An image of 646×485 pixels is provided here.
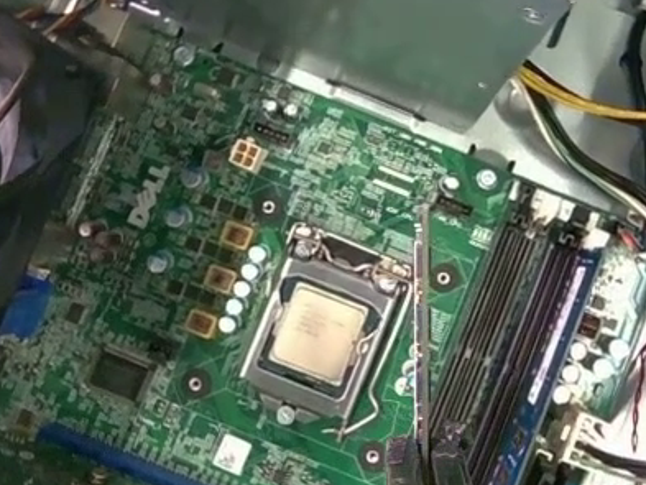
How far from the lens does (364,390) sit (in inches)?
10.14

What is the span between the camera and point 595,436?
0.225m

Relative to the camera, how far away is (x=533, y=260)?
0.829 ft

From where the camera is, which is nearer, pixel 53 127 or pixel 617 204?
pixel 53 127

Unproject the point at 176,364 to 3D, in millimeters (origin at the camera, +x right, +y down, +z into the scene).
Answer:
(-57, 48, 265)

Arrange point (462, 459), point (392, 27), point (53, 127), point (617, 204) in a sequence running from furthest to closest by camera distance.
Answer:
point (617, 204)
point (53, 127)
point (392, 27)
point (462, 459)

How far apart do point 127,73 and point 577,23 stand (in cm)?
18.4

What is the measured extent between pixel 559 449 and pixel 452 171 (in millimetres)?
113

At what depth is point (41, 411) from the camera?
0.269m

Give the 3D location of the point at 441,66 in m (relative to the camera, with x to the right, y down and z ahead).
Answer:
(0.035, -0.053, 0.191)

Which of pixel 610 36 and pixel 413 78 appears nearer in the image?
pixel 413 78

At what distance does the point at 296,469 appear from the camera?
0.260 metres

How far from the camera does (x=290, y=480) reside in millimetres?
260

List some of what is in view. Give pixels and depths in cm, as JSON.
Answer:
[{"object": "motherboard", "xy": [158, 301], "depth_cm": 26.6}]

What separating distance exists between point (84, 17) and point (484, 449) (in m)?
0.215

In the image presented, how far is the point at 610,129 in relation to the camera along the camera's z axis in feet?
0.861

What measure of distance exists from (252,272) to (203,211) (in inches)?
1.30

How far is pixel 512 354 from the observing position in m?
0.248
